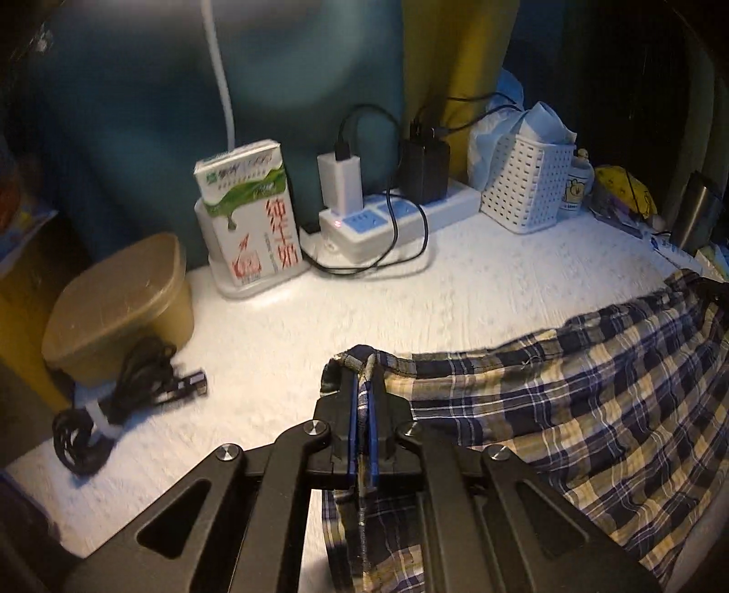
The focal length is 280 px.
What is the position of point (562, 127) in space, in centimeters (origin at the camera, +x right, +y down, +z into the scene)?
(20.2, -17.6, 18.5)

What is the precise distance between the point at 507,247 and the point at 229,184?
0.27m

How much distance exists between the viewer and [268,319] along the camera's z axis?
0.21 m

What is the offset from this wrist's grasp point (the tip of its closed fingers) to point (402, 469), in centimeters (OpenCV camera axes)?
(1.1, 1.1, -6.4)

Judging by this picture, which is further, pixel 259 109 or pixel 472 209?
pixel 472 209

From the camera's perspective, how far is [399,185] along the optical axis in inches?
10.96

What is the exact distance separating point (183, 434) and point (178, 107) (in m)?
0.24

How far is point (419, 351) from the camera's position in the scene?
0.19 meters

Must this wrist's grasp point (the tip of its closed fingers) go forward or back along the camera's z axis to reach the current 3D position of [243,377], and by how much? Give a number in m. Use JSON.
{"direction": "forward", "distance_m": 0.045}

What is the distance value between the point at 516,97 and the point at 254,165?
358mm

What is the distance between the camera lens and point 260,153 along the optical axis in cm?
16.5

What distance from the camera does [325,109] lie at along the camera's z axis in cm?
19.6

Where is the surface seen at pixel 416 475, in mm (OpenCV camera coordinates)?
(15, 47, 65)

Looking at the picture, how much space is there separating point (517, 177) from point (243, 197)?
0.870ft

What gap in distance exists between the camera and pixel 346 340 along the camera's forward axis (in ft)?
0.64

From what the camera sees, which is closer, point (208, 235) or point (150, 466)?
point (150, 466)

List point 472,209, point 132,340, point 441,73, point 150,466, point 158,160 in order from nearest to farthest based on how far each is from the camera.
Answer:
1. point 150,466
2. point 132,340
3. point 158,160
4. point 441,73
5. point 472,209

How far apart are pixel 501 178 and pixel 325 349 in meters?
0.26

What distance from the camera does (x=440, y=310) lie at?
0.693ft

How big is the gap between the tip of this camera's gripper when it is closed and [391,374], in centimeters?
3.2

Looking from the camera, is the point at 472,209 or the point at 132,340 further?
the point at 472,209

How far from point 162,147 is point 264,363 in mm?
199

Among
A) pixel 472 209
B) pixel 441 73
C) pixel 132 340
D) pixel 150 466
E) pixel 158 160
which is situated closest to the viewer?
pixel 150 466

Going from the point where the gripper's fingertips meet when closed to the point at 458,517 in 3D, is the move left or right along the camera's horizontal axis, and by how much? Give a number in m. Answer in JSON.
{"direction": "right", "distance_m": 0.021}

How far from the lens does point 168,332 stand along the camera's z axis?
17.0 centimetres

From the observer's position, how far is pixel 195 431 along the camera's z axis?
0.14m

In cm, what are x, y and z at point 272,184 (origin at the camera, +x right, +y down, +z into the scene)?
(-6.4, -8.5, 18.3)
